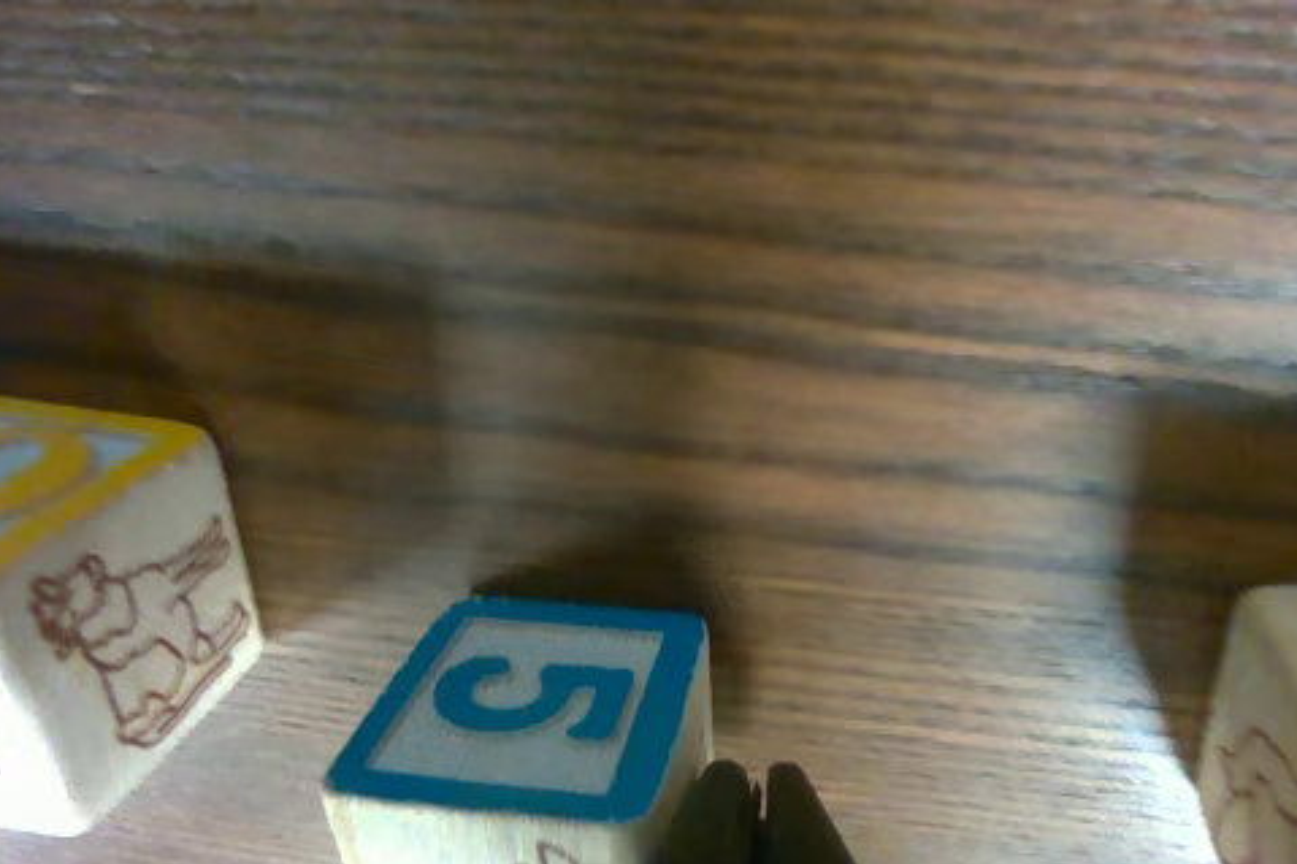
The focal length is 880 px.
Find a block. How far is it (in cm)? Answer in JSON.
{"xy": [74, 618], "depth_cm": 8.1}
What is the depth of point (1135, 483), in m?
0.084
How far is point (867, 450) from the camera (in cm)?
8.7
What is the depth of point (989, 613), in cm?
9.4
